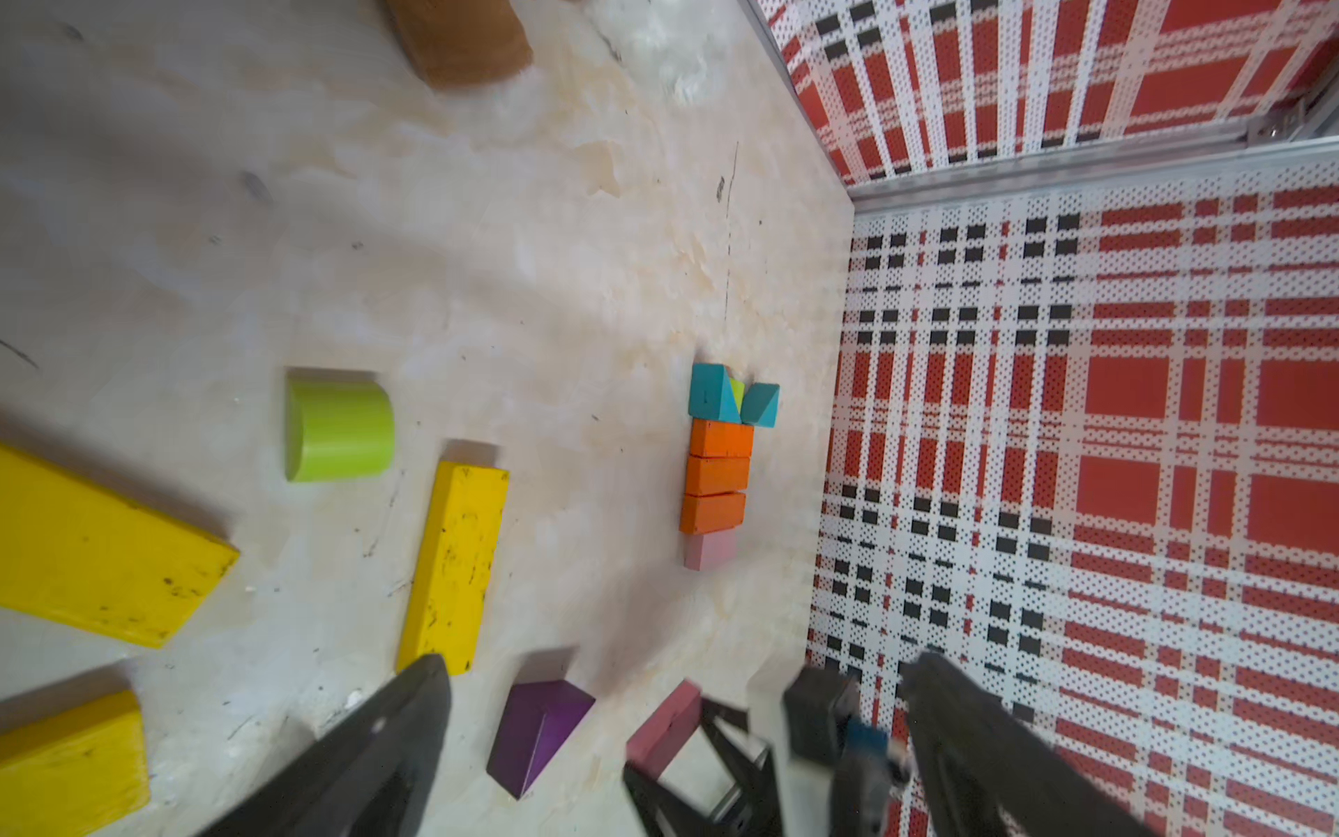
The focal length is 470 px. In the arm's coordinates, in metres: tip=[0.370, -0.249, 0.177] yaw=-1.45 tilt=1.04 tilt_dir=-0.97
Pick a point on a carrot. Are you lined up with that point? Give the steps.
Carrot: at (717, 464)
Spot straight below the gripper: (338, 540)
Offset right in the picture ≈ 0.269 m
Offset up in the picture ≈ -0.007 m, after correcting for the viewing angle (in raw pixels, the point is above the landing spot)
Picture right, in the arm's axes = (cos(yaw), sin(yaw)) = (cos(-1.45), sin(-1.45)) = (0.121, -0.993)
Picture up, in the arm's axes = (-sin(yaw), cos(yaw)) = (0.993, 0.121)
Move = offset right × picture right + offset up × picture up = 0.269 × (0.121, -0.993) + (-0.007) × (0.993, 0.121) = (0.026, -0.268) m
Goal = tip + move = (0.370, -0.249) + (0.026, -0.268) = (0.396, -0.517) m
Distance to move = √(0.026² + (-0.268)²) = 0.269 m
Lined up (within 0.02 m)? 0.269 ≥ 0.02, so no
